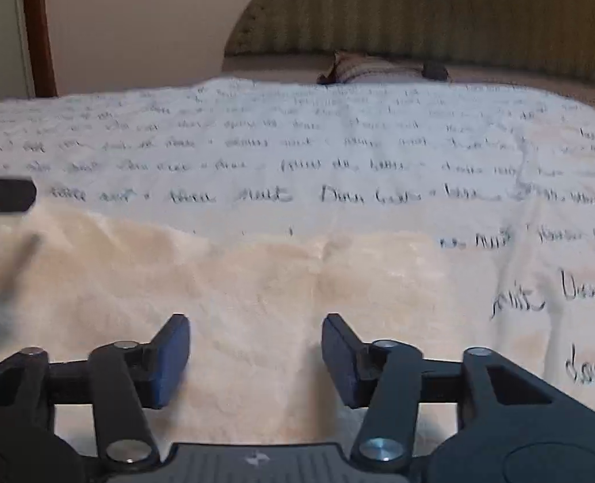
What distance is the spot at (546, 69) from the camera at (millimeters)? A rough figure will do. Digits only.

1307

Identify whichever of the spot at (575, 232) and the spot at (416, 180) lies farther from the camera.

spot at (416, 180)

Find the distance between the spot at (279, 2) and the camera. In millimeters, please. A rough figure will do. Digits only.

1265

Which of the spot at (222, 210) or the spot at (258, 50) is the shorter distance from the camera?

spot at (222, 210)

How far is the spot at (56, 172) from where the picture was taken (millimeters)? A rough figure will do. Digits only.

413

